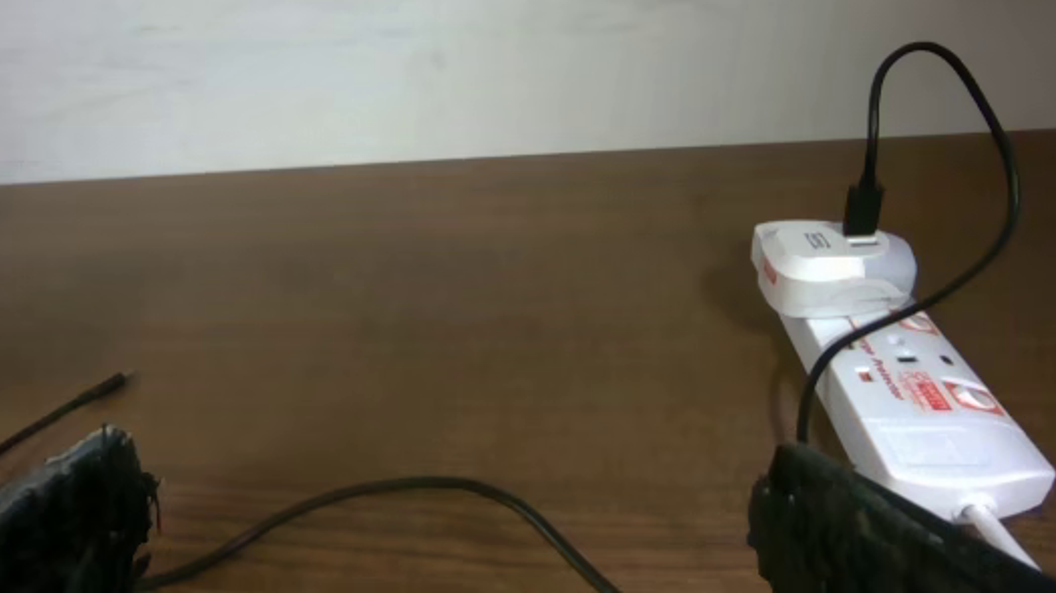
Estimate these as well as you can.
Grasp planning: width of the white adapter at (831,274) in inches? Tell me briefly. Something like 2.0 inches.
